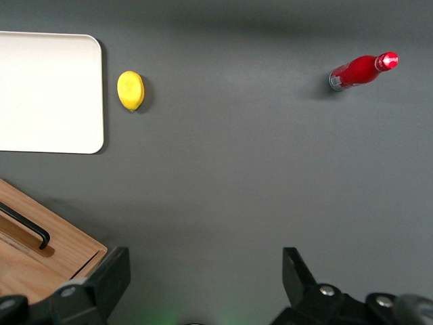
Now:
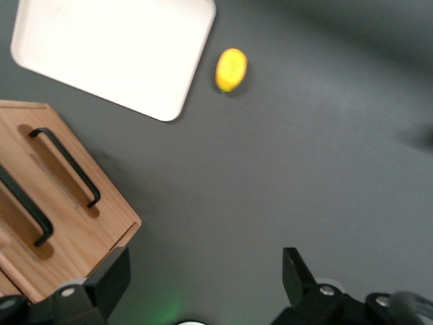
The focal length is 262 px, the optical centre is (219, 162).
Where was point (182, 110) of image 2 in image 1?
[105, 137]
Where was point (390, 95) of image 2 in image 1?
[277, 62]
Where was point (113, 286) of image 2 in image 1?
on the gripper
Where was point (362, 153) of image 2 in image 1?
[274, 120]
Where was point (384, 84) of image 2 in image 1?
[268, 55]
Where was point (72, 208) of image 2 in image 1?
[22, 254]
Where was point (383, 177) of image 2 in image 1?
[302, 134]
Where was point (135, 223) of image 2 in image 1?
[100, 251]
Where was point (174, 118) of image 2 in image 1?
[101, 147]
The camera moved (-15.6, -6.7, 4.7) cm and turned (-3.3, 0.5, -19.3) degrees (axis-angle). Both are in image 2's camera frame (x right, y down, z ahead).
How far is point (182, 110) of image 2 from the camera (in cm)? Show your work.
In image 1: (105, 137)
Lens distortion: small
Corrected for the turn = (105, 137) rotated by (3.3, -0.5, 19.3) degrees = (118, 84)
Disparity in x = 118 - 182 = -64 px
Pixels from centre = 118 - 219 = -101 px
Depth = (focal length · move right - pixels from centre · move ahead) / disparity = (262 · (-15.6) - (-101) · 4.7) / (-64) = (-4087.2 - (-474.7)) / (-64) = -3612.5 / (-64) = 56.4 cm
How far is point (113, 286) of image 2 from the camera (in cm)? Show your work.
In image 1: it moves with the camera, so can't triangulate
Depth ≈ 12.0 cm
